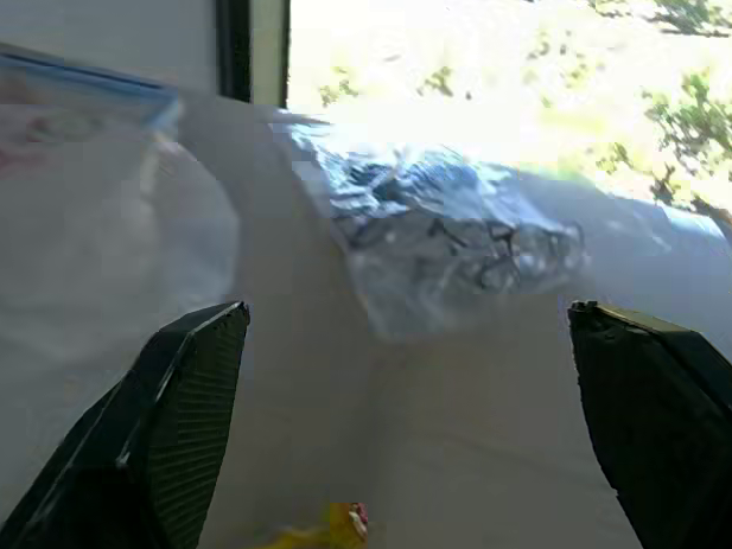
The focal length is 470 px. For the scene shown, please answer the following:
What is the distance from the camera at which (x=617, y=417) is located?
0.081m

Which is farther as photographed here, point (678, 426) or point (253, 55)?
point (253, 55)

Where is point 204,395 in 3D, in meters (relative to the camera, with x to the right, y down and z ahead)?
(-0.026, 0.020, 0.076)

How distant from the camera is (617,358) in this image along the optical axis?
0.267ft

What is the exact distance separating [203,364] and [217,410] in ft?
0.037

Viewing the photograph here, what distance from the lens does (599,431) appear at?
3.42 inches

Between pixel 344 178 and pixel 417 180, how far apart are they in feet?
0.234

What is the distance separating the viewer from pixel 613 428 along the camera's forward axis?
0.081 meters

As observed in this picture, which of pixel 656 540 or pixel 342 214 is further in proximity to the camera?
pixel 342 214

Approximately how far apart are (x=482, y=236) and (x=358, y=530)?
254 mm

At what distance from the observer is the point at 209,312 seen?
89mm

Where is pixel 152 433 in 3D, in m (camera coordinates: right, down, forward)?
(-0.028, 0.021, 0.060)

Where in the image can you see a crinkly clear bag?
(440, 241)

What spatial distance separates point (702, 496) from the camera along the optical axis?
2.41 inches

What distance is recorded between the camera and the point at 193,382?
2.81 inches

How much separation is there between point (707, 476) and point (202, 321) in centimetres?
7.7

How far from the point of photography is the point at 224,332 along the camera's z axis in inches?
3.48

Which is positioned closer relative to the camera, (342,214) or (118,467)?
(118,467)
